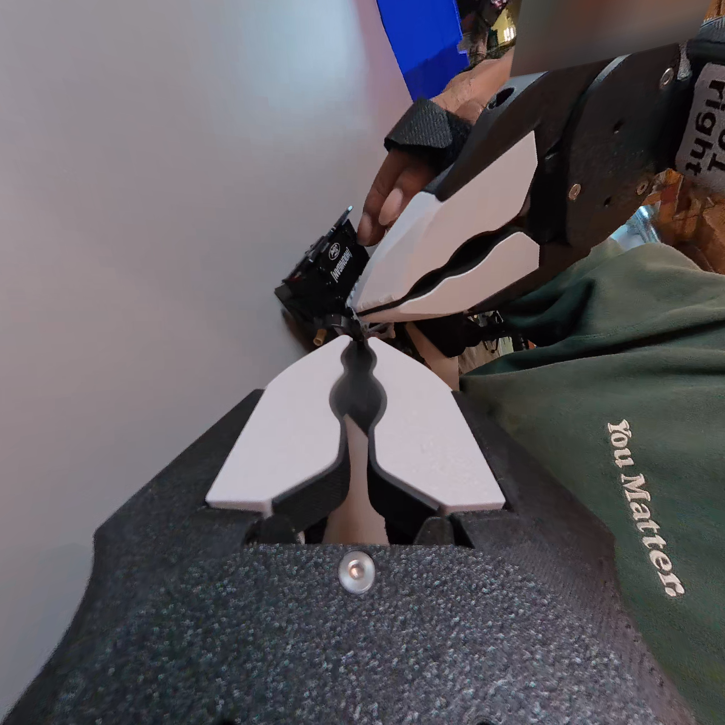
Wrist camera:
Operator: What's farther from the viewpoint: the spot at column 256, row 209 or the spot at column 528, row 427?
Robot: the spot at column 528, row 427
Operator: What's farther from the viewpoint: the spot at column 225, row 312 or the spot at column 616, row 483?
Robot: the spot at column 616, row 483
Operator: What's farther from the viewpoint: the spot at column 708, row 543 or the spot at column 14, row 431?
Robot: the spot at column 708, row 543
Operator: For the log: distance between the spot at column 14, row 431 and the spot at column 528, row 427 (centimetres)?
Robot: around 35.7 cm
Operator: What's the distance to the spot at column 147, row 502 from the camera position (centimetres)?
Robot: around 6.2 cm
